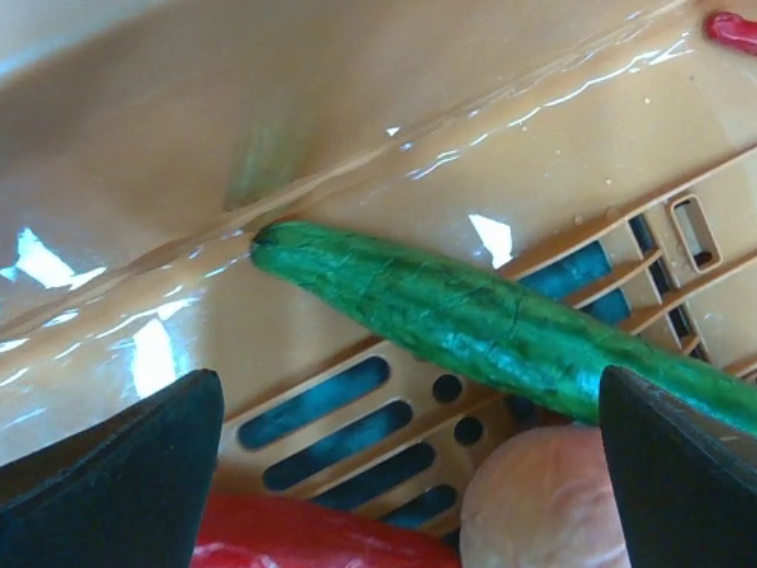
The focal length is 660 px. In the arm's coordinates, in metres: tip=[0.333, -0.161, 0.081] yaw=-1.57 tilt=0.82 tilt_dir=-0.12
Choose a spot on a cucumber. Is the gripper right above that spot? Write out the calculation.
Cucumber: pixel (475, 324)
Going straight down, the gripper lands at: (388, 353)
Gap right in the picture: about 0.020 m
Gap up in the picture: about 0.012 m
Picture right, in the arm's axes = (cos(yaw), sin(yaw)) = (cos(-1.57), sin(-1.57)) = (0.001, -1.000)
Picture up, in the arm's axes = (-sin(yaw), cos(yaw)) = (1.000, 0.001)
Move = gap right * picture right + gap up * picture up = 0.020 * (0.001, -1.000) + 0.012 * (1.000, 0.001) = (0.012, -0.020) m
New position = tip + move = (0.333, -0.161) + (0.012, -0.020) = (0.345, -0.181) m
Length of the move = sqrt(0.012^2 + (-0.020)^2) = 0.023 m
Lined up (within 0.02 m)? 0.023 >= 0.02, so no
